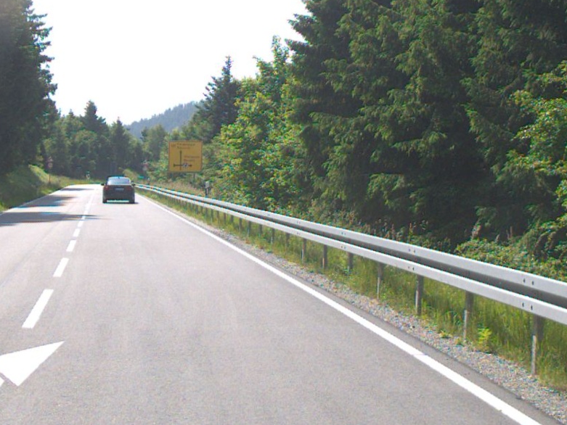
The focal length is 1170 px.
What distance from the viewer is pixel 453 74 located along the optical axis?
3590 centimetres

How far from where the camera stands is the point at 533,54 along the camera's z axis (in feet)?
103

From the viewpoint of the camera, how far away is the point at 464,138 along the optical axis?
35.2 m

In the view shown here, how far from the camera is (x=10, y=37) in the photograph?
255ft

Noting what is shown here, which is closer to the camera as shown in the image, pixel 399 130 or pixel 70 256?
pixel 70 256

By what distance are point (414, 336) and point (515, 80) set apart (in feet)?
70.4

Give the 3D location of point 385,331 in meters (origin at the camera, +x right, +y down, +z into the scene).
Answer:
(1.02, 1.16, 12.10)

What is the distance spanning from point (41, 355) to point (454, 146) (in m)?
25.6

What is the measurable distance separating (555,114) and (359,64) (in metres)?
14.0

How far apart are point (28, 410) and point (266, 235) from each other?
19.7m

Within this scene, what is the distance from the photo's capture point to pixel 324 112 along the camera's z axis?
147 feet

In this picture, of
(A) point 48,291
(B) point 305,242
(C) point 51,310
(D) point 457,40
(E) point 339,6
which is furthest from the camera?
(E) point 339,6

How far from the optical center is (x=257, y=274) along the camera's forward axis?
18896 millimetres

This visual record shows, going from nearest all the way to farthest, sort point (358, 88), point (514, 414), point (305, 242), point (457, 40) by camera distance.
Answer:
point (514, 414), point (305, 242), point (457, 40), point (358, 88)

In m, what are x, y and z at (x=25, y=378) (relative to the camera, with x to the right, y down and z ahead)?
(-1.97, 1.22, 8.88)

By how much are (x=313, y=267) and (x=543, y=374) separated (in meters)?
10.8

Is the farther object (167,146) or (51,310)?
(167,146)

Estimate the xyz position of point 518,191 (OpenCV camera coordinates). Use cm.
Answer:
(665, -57, 3404)

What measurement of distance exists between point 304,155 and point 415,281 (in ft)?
105

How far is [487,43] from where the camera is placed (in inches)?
1279

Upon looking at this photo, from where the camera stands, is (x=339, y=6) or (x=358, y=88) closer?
(x=358, y=88)

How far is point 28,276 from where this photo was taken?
17824 millimetres

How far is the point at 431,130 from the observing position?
35644mm
